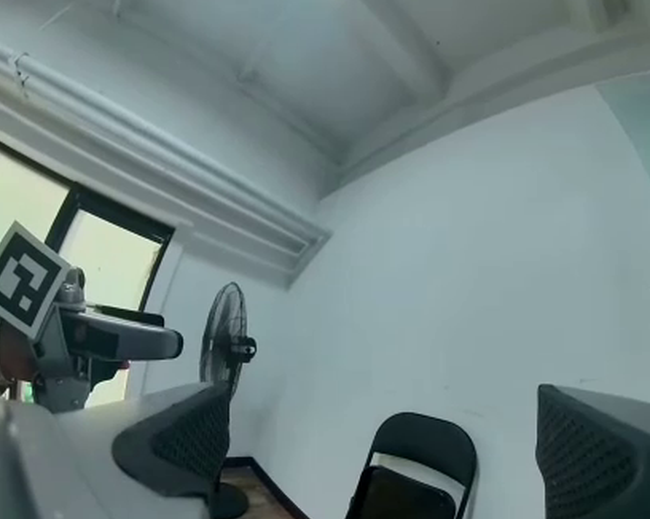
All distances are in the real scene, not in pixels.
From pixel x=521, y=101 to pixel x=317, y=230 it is 180 cm.
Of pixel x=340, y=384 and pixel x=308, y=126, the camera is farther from pixel x=308, y=126.
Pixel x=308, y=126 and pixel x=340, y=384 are 246 cm apart.
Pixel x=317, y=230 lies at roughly 195 cm from the camera.
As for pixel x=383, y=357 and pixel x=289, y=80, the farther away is pixel x=289, y=80.
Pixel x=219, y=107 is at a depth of 197 cm.
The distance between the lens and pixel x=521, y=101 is 114 cm.
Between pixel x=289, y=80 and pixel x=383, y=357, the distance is 248 cm.
